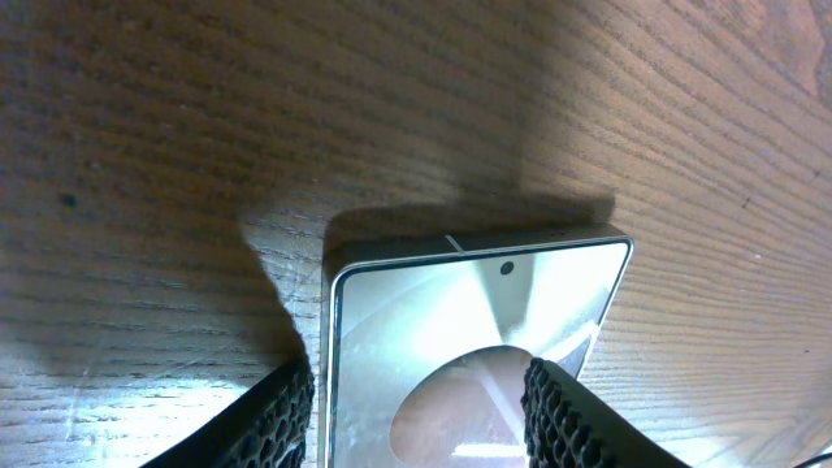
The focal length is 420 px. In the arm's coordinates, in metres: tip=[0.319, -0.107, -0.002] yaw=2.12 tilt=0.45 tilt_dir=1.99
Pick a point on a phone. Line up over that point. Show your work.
Phone: pixel (451, 306)
Going straight down, the gripper lands at: (412, 378)
Error right in the picture ≈ 0.009 m
Error up in the picture ≈ 0.019 m
Picture right, in the arm's axes = (cos(yaw), sin(yaw)) = (cos(2.12), sin(2.12)) = (-0.522, 0.853)
Picture up, in the arm's axes = (-sin(yaw), cos(yaw)) = (-0.853, -0.522)
Move = error right × picture right + error up × picture up = 0.009 × (-0.522, 0.853) + 0.019 × (-0.853, -0.522) = (-0.021, -0.002) m
Target = tip + move = (0.319, -0.107) + (-0.021, -0.002) = (0.298, -0.109) m
Length of the move = √((-0.021)² + (-0.002)²) = 0.021 m
Already lined up (within 0.02 m)? 0.021 ≥ 0.02, so no
